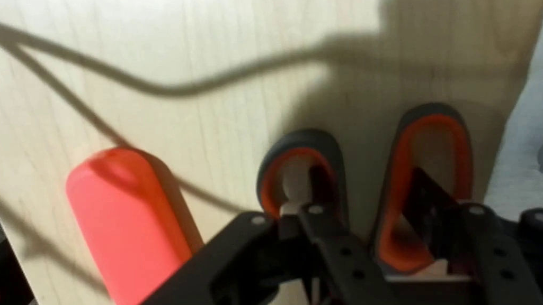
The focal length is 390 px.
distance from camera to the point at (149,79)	0.16 meters
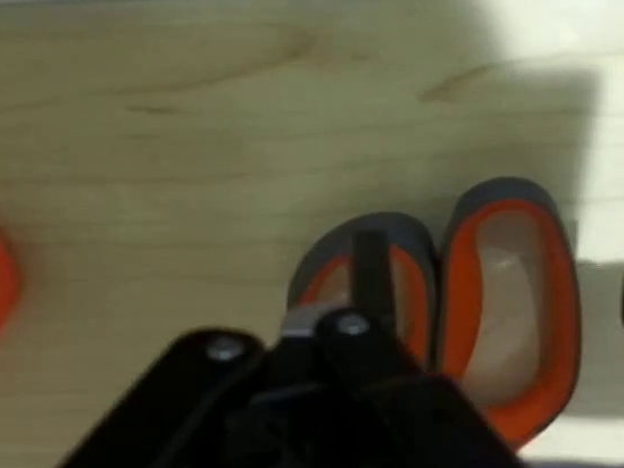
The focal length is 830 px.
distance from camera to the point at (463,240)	0.20 meters
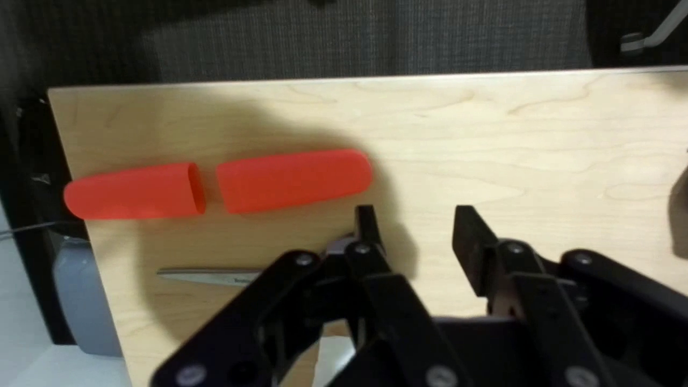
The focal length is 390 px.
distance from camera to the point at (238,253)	0.34 meters
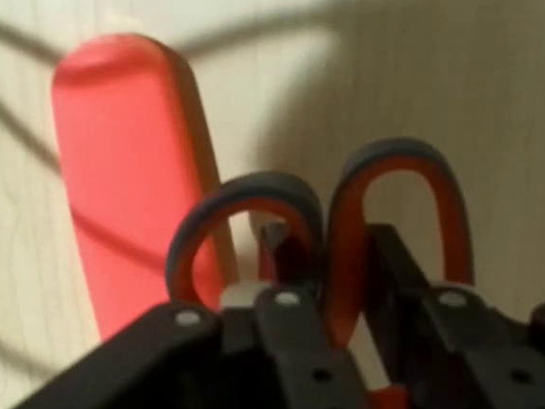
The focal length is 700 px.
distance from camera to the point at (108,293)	0.21 meters
